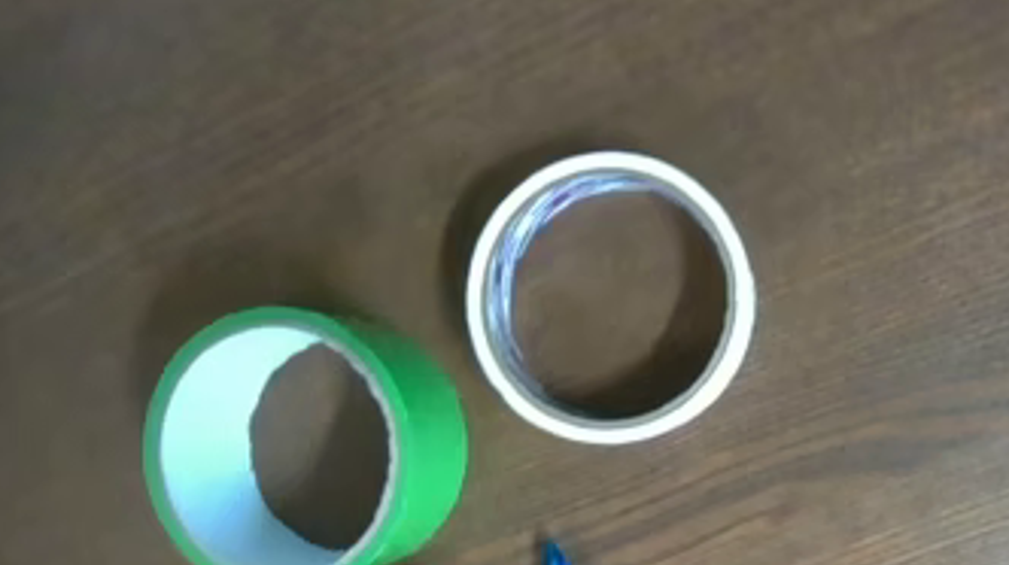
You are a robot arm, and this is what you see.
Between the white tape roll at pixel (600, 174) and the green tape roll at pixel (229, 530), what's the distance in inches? 6.6
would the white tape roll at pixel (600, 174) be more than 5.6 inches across no
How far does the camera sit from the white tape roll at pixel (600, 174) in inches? 12.4
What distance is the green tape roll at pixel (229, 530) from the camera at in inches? 12.7
